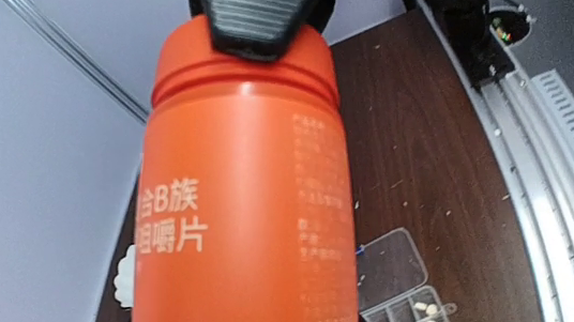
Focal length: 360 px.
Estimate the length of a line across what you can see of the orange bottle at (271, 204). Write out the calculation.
Real size ≈ 4.4 cm
Edge pixels: (138, 204), (351, 204)
Apparent size = 351 - 138 = 213 px
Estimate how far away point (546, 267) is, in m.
0.245
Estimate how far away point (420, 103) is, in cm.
46.2
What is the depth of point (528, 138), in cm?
32.6
